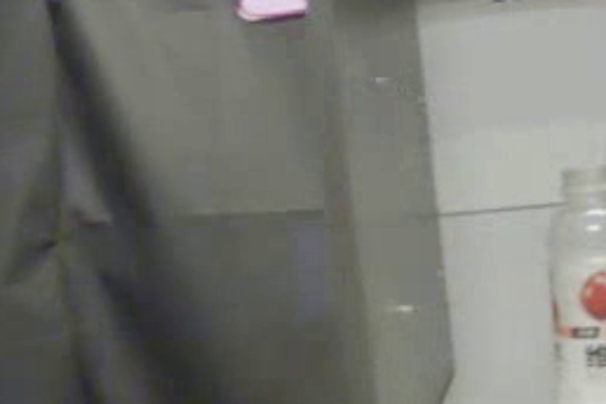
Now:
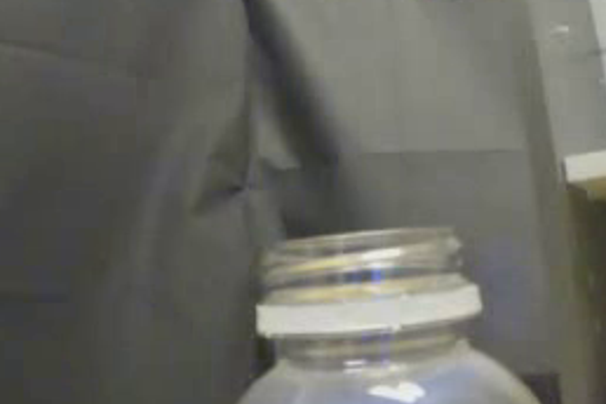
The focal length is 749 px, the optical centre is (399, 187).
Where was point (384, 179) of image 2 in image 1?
[200, 247]
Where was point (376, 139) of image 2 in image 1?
[193, 199]
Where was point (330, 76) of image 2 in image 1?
[140, 116]
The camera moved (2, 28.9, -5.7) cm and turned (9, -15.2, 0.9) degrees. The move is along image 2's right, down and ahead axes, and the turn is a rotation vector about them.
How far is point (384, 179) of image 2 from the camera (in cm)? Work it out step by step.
Match in image 1: (200, 247)
Lens distortion: too large to triangulate
Depth by eye ≈ 119.7 cm
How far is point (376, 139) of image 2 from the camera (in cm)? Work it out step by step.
Match in image 1: (193, 199)
Lens distortion: too large to triangulate
Depth by eye ≈ 123.4 cm
